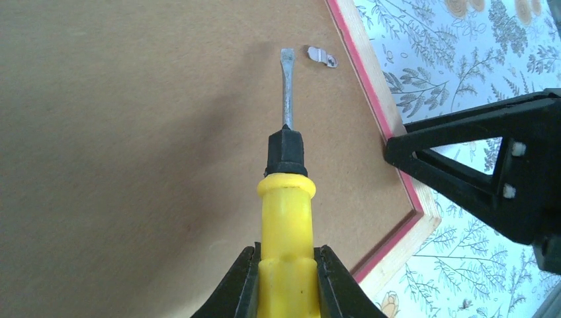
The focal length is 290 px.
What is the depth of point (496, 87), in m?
0.285
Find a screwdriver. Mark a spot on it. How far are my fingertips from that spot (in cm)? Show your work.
Where the fingertips would meet: pixel (287, 261), depth ~ 9.5 cm
Screwdriver: pixel (289, 297), depth ~ 7.1 cm
Forward = object depth - fingertip depth = 7.1 - 9.5 = -2.4 cm
Right of the fingertips ~ 0.0 cm
Down from the fingertips ~ 0.0 cm
Distance = sqrt(forward**2 + right**2 + down**2) = sqrt((-2.4)**2 + 0.0**2 + 0.0**2) = 2.4 cm
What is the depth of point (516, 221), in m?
0.129
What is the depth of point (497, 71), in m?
0.289
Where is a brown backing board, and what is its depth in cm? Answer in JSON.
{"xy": [141, 89], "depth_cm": 12.3}
